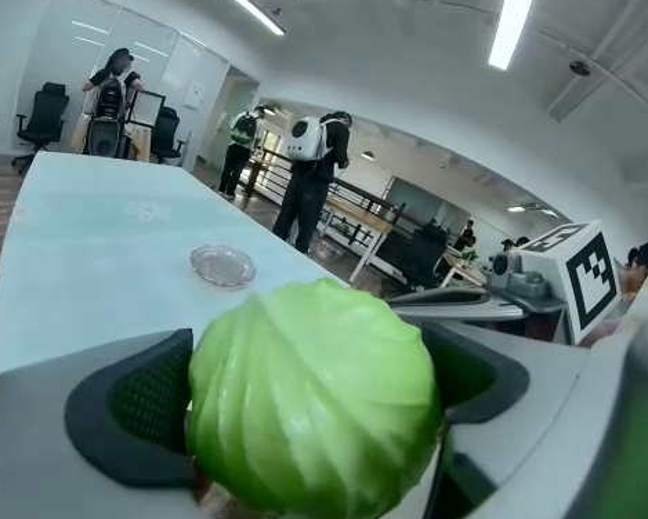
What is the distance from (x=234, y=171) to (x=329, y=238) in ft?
6.543

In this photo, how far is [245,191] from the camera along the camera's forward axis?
3956 mm

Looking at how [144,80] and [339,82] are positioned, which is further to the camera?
[339,82]

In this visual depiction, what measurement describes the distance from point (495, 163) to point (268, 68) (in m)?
4.876

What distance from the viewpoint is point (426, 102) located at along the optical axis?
2633mm

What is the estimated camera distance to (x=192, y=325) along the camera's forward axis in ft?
1.042

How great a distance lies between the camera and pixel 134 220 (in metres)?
0.445

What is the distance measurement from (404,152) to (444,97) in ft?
4.362

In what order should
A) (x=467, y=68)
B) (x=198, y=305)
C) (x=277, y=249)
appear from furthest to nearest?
(x=467, y=68) → (x=277, y=249) → (x=198, y=305)

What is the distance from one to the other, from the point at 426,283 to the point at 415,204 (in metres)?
1.980

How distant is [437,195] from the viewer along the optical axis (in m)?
3.757

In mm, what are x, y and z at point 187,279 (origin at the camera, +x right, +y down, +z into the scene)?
(-290, 50, 395)

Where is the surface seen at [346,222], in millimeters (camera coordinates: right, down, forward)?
(402, -653, 3693)

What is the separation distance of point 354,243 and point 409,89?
283.9 cm

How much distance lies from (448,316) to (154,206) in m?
0.796

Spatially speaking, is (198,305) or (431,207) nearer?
(198,305)

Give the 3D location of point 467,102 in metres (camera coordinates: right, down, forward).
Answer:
(2.307, -2.337, 2.369)

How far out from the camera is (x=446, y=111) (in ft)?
8.380

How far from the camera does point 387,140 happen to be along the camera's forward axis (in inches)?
144.52

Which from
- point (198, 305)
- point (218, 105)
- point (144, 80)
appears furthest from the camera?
point (218, 105)

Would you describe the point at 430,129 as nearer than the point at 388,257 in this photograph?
Yes

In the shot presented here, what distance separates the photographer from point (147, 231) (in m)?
0.442

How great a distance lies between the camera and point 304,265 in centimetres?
68.7
